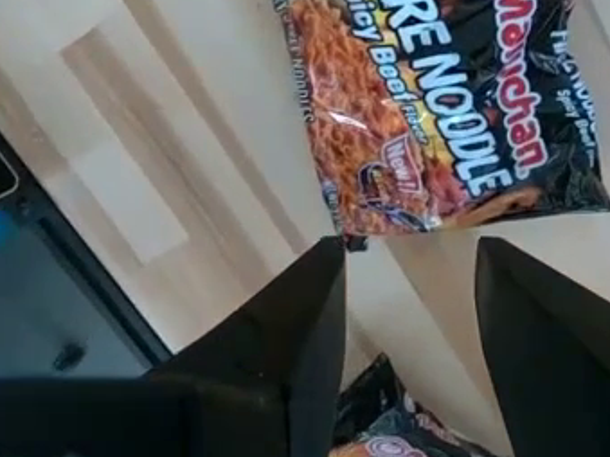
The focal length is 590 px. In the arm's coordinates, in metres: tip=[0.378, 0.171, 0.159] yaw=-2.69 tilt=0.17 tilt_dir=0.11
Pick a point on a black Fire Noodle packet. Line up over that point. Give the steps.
Black Fire Noodle packet: at (441, 80)
Spot straight below the gripper: (437, 117)
Gap right in the picture ~ 0.002 m
Gap up in the picture ~ 0.015 m
Picture right, in the arm's axes = (cos(yaw), sin(yaw)) = (cos(-2.69), sin(-2.69)) = (-0.900, -0.436)
Picture up, in the arm's axes = (-sin(yaw), cos(yaw)) = (0.436, -0.900)
Move = gap right * picture right + gap up * picture up = 0.002 * (-0.900, -0.436) + 0.015 * (0.436, -0.900) = (0.005, -0.014) m
Goal = tip + move = (0.378, 0.171) + (0.005, -0.014) = (0.383, 0.157) m
Length of the move = sqrt(0.005**2 + (-0.014)**2) = 0.015 m
Lined up before the move (within 0.02 m)? 0.015 < 0.02, so yes
